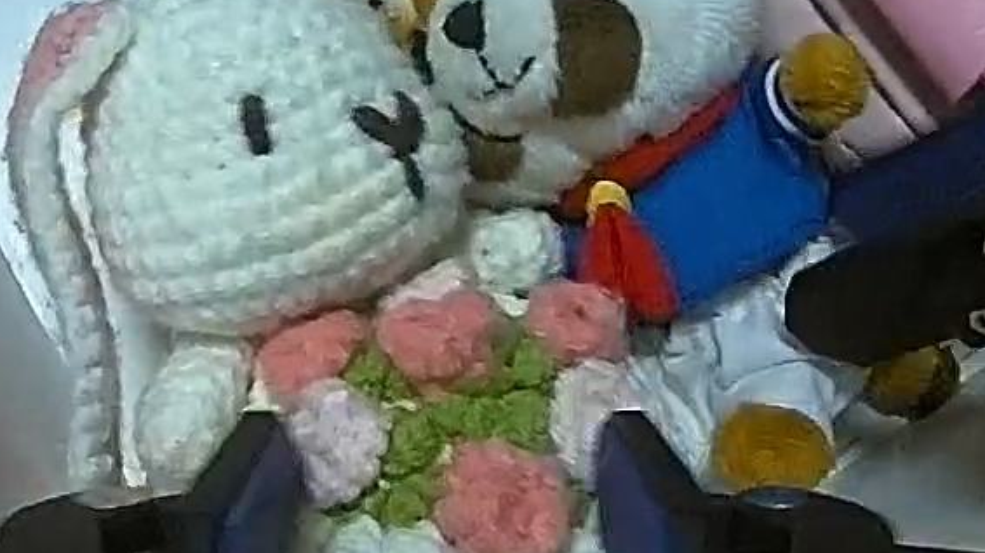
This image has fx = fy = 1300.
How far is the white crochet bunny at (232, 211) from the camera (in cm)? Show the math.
Real span ~ 6.2 cm
Edges: (32, 249), (466, 167)
Apparent span = sqrt((466 - 32)**2 + (249 - 167)**2) = 442 px
Distance from the camera = focal length * real span / apparent span = 1300 * 6.2 / 442 = 18.2 cm
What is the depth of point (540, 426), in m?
0.164
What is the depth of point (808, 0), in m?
0.208
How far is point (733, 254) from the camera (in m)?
0.195
